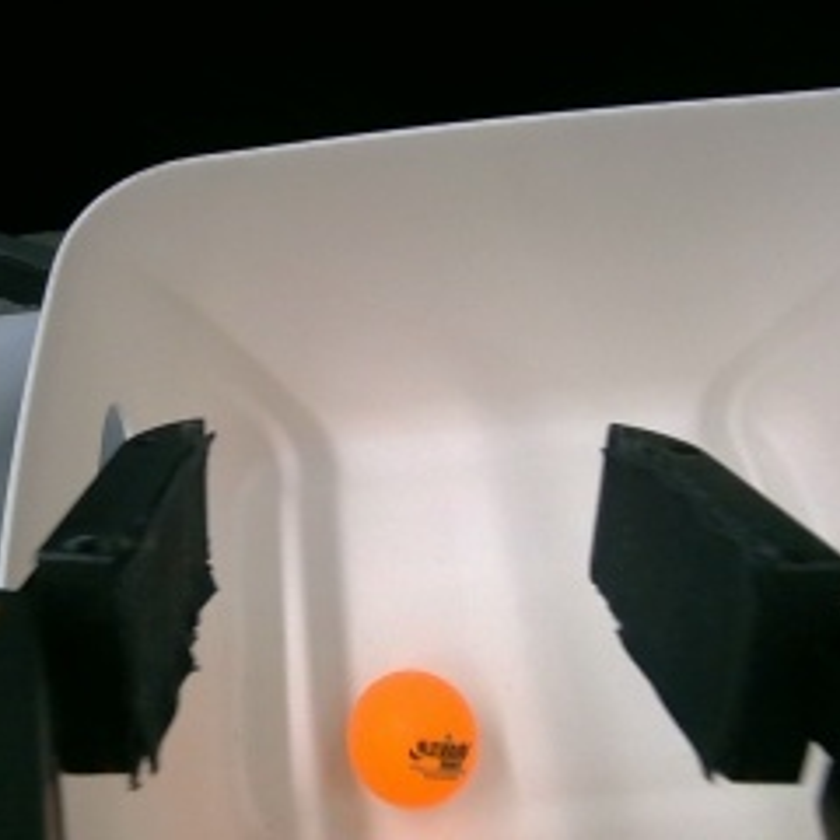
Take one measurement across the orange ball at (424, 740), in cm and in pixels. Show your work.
Actual span ≈ 4.2 cm
Endpoints: (348, 740), (477, 740)
Apparent span = 477 − 348 = 129 px
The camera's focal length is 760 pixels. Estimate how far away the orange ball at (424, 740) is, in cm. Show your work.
Depth = focal length × actual span ÷ apparent span = 760 × 4.2 ÷ 129 = 24.7 cm
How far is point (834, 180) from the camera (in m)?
0.23
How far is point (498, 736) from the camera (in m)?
0.26
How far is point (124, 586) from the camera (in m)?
0.07
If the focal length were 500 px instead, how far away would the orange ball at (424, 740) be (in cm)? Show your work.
Depth = focal length × actual span ÷ apparent span = 500 × 4.2 ÷ 129 = 16.3 cm
